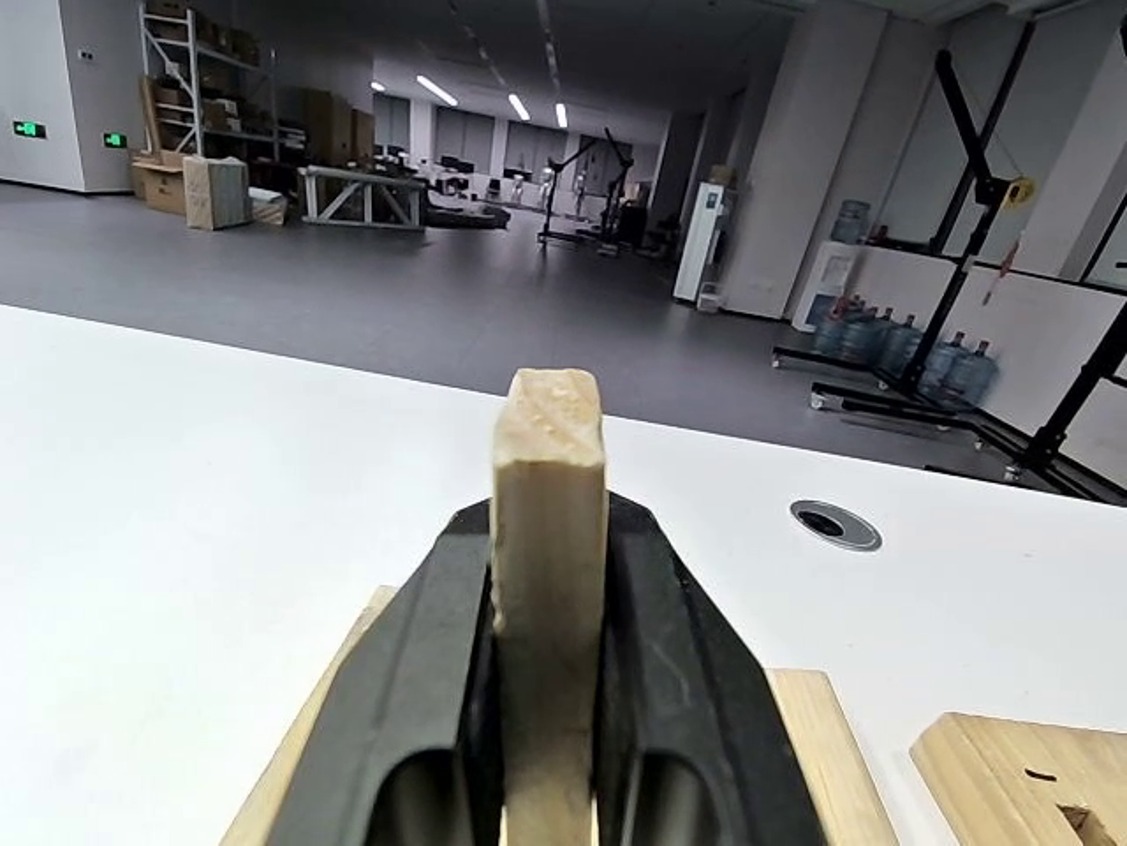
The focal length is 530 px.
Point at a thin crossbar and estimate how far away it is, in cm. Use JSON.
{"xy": [548, 425], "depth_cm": 6.6}
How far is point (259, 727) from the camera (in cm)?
17.8
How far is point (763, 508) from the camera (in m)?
0.371
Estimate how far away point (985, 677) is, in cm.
25.6
